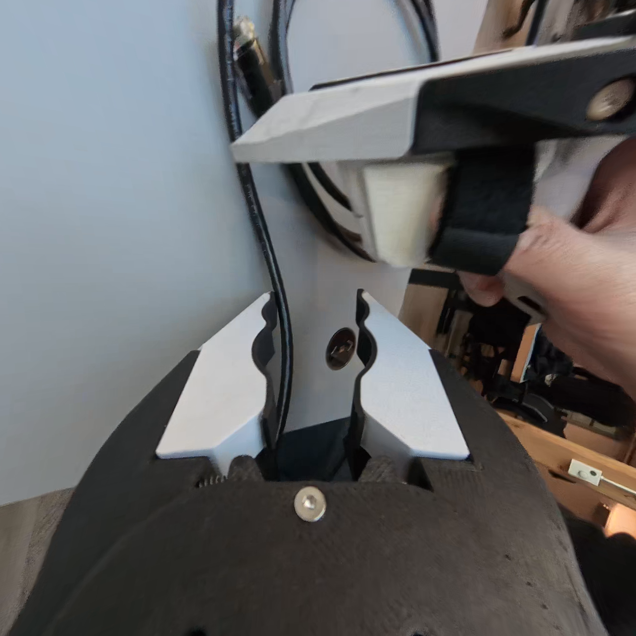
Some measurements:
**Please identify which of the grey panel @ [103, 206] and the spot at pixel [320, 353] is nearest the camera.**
The grey panel @ [103, 206] is nearer.

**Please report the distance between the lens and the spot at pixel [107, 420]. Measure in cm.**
11.2 cm from the camera.

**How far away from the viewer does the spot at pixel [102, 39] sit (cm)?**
8.7 cm.

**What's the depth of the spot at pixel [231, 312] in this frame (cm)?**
Looks like 14.1 cm.

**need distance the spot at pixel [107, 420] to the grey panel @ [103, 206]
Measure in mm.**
I'd say 86 mm.

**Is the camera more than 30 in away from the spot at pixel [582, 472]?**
Yes.

